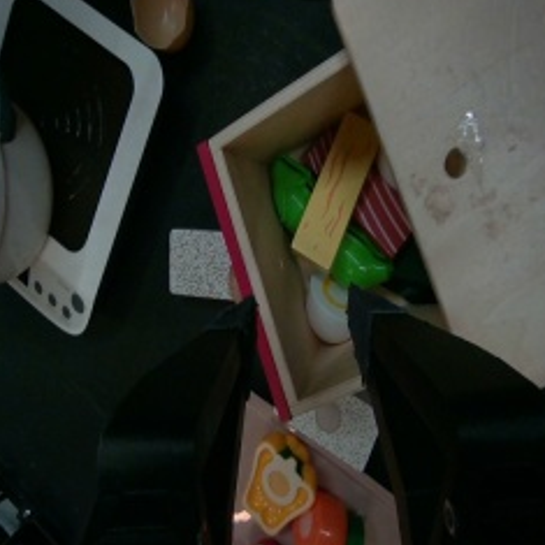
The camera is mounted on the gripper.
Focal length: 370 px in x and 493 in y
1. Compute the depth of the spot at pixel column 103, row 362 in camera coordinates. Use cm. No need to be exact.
Close to 35 cm.
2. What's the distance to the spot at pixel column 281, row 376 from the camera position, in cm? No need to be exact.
Roughly 19 cm from the viewpoint.
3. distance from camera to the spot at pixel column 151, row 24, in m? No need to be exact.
Somewhere near 0.28 m.
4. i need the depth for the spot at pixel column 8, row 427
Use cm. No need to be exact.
Estimated at 39 cm.
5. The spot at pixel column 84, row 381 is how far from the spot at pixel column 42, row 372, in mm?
Just about 52 mm.
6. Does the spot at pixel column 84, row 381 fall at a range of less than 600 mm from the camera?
Yes.
